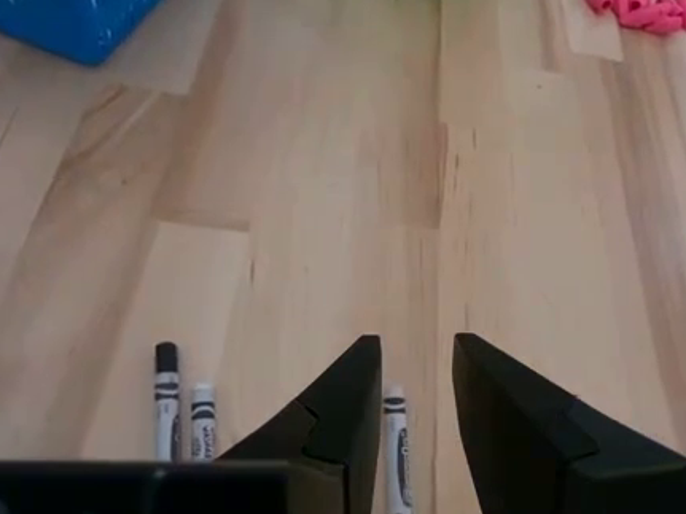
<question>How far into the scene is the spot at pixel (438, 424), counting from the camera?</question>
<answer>about 21 cm</answer>
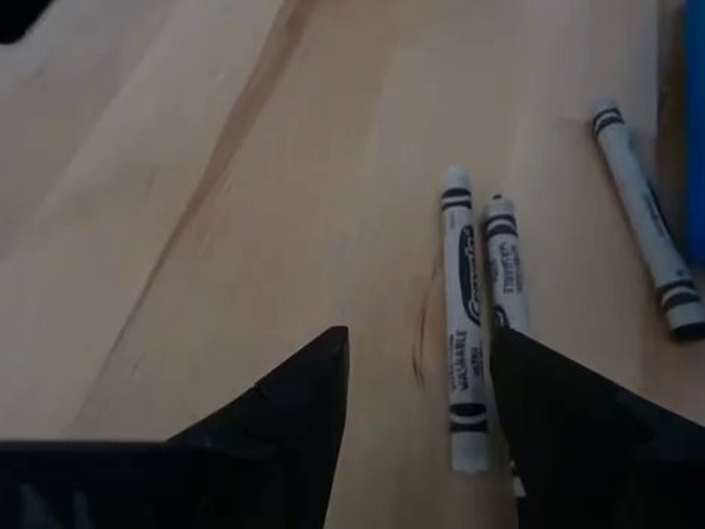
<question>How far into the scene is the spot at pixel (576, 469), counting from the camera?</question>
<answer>about 7 cm</answer>
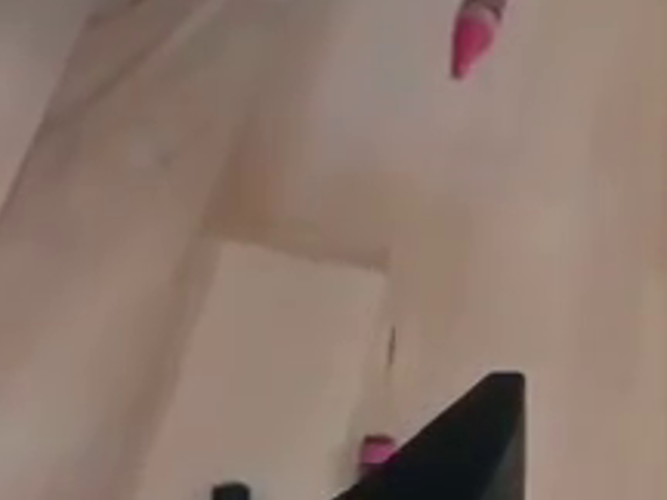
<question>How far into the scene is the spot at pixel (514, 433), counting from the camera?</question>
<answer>about 9 cm</answer>
